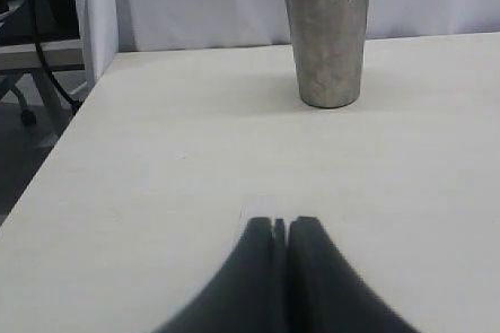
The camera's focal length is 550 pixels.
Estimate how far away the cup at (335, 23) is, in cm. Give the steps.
Actual span ≈ 7.4 cm
Opposite edges: (288, 23), (367, 23)
Span in pixels = 367 - 288 = 79 px
Depth = focal length × actual span / span in pixels = 550 × 7.4 / 79 = 51.5 cm
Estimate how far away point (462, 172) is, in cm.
45.3
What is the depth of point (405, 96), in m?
0.566
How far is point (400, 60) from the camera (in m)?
0.636
